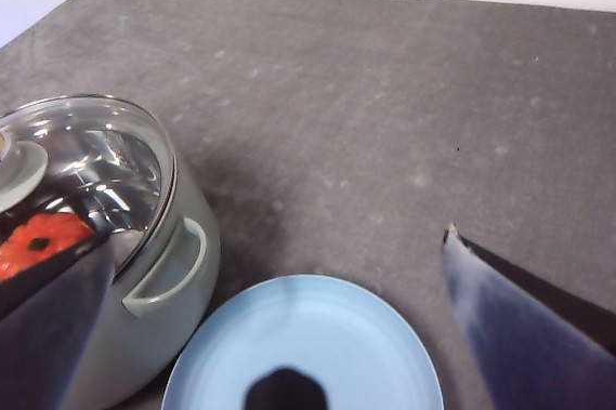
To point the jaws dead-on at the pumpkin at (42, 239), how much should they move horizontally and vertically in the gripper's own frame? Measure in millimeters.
183 mm to the left, 132 mm down
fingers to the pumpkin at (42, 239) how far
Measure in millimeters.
313 mm
